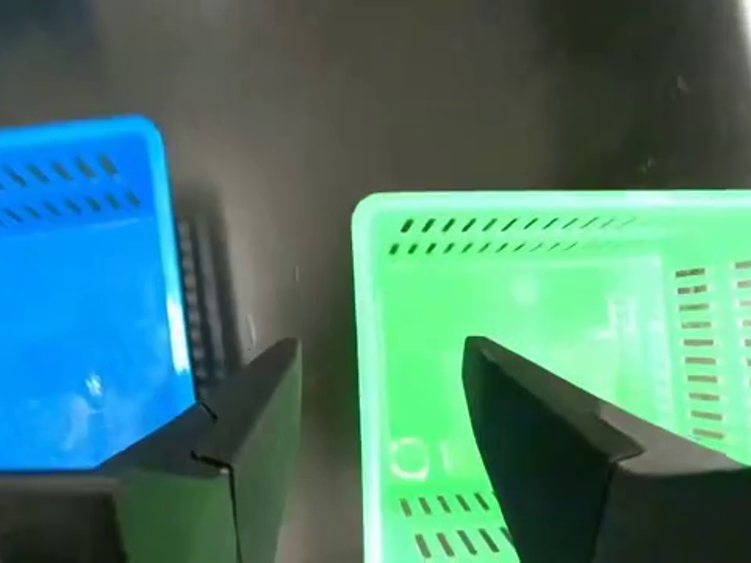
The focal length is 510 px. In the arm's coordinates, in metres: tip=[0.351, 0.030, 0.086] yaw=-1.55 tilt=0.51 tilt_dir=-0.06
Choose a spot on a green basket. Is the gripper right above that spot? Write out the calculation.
Green basket: pixel (643, 288)
Going straight down, the gripper lands at: (379, 366)
Offset right in the picture ≈ 0.121 m
Offset up in the picture ≈ 0.031 m
Picture right, in the arm's axes = (cos(yaw), sin(yaw)) = (cos(-1.55), sin(-1.55)) = (0.021, -1.000)
Picture up, in the arm's axes = (-sin(yaw), cos(yaw)) = (1.000, 0.021)
Move = offset right × picture right + offset up × picture up = 0.121 × (0.021, -1.000) + 0.031 × (1.000, 0.021) = (0.034, -0.120) m
Target = tip + move = (0.351, 0.030) + (0.034, -0.120) = (0.385, -0.090) m
Distance to move = √(0.034² + (-0.120)²) = 0.125 m
Lined up (within 0.02 m)? 0.125 ≥ 0.02, so no
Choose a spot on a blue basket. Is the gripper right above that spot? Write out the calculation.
Blue basket: pixel (22, 368)
Going straight down, the gripper lands at: (379, 366)
Offset right in the picture ≈ -0.127 m
Offset up in the picture ≈ -0.002 m
Picture right, in the arm's axes = (cos(yaw), sin(yaw)) = (cos(-1.55), sin(-1.55)) = (0.021, -1.000)
Picture up, in the arm's axes = (-sin(yaw), cos(yaw)) = (1.000, 0.021)
Move = offset right × picture right + offset up × picture up = -0.127 × (0.021, -1.000) + (-0.002) × (1.000, 0.021) = (-0.005, 0.127) m
Target = tip + move = (0.351, 0.030) + (-0.005, 0.127) = (0.346, 0.157) m
Distance to move = √((-0.005)² + 0.127²) = 0.127 m
Lined up (within 0.02 m)? 0.127 ≥ 0.02, so no
